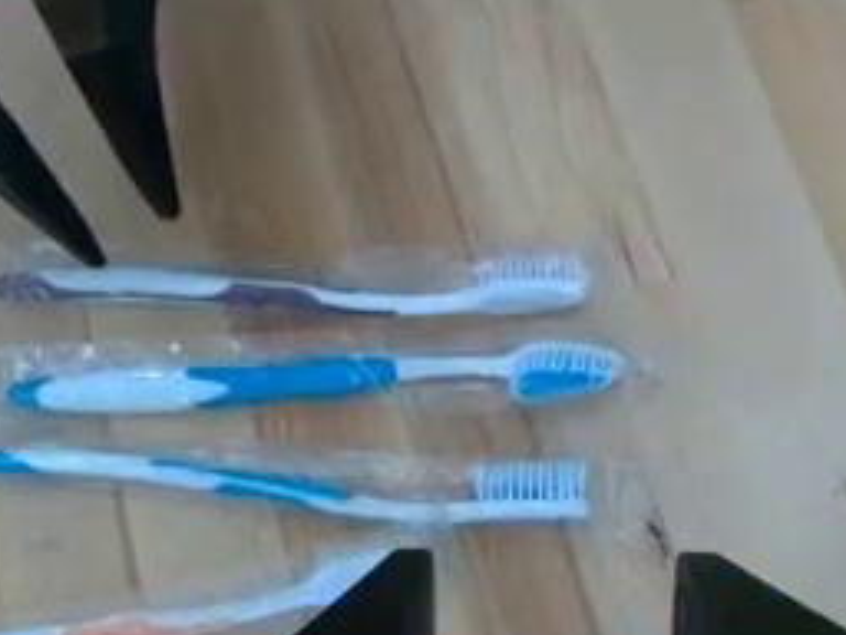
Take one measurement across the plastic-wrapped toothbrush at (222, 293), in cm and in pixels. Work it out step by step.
Real span ~ 18.6 cm
Opposite edges: (2, 300), (589, 282)
Span in the image = sqrt((589 - 2)**2 + (300 - 282)**2) = 587 px
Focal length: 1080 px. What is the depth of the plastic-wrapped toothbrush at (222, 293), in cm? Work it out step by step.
Depth = focal length * real span / span in the image = 1080 * 18.6 / 587 = 34.2 cm
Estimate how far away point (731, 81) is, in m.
0.33
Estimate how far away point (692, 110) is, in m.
0.33
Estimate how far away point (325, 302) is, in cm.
32.4
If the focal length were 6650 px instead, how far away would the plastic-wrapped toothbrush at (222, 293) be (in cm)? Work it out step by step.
Depth = focal length * real span / span in the image = 6650 * 18.6 / 587 = 210.7 cm
